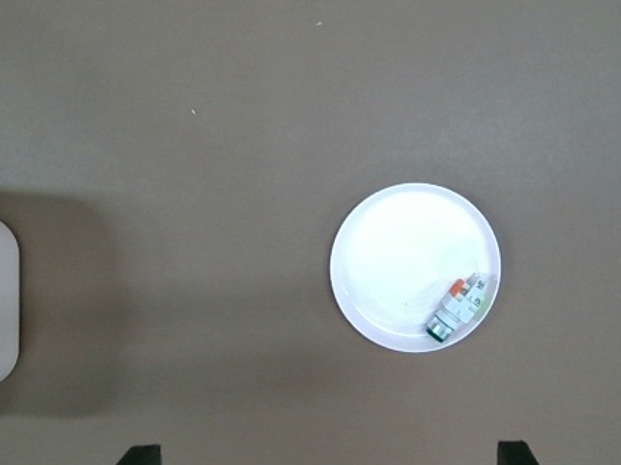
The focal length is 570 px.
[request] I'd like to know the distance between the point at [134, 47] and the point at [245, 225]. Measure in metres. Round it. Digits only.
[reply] 0.23
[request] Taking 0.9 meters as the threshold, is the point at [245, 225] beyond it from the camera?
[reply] No
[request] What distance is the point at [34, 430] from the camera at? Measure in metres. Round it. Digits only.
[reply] 0.68
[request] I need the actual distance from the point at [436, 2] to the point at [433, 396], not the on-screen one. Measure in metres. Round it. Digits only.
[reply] 0.44
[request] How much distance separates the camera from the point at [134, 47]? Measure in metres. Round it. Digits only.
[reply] 0.65
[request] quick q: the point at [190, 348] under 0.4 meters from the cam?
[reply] No
